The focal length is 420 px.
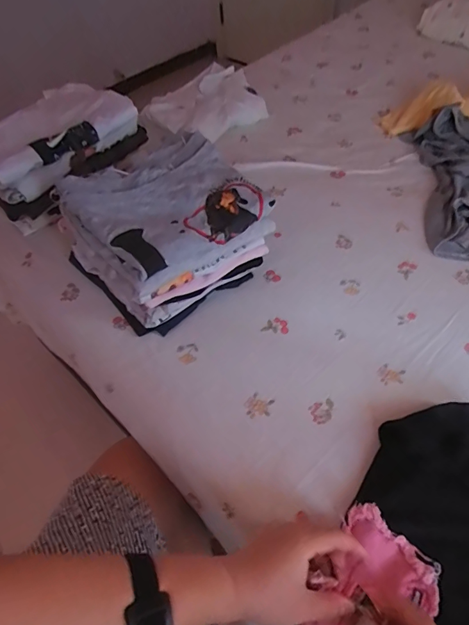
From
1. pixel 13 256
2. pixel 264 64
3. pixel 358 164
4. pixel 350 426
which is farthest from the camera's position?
pixel 264 64

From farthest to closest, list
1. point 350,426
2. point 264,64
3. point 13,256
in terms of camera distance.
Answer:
point 264,64 > point 13,256 > point 350,426

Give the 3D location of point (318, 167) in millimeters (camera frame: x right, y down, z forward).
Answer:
(167, -289, 843)

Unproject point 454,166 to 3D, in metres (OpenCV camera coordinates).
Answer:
(0.418, -0.277, 0.803)

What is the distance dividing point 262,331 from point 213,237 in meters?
0.148

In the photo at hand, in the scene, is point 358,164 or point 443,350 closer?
point 443,350

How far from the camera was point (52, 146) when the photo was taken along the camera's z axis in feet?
2.263

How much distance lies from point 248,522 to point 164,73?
2670mm

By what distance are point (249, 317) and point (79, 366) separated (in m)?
0.268

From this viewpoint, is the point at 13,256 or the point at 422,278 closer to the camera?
the point at 422,278

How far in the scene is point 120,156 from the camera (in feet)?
2.577

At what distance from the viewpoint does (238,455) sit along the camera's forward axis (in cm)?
50.1

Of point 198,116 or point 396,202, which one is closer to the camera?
point 396,202

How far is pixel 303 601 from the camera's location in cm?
36.9

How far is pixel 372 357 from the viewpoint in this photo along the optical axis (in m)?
0.574

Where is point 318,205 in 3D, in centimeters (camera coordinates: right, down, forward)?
(15.4, -19.5, 77.1)

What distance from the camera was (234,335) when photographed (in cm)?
59.3

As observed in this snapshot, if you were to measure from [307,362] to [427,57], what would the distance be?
3.287ft

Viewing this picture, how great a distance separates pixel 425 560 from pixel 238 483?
7.92 inches

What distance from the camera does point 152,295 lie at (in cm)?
54.6

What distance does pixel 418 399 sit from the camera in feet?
1.756

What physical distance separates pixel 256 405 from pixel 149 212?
296 mm

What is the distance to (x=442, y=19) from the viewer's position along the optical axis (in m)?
1.137
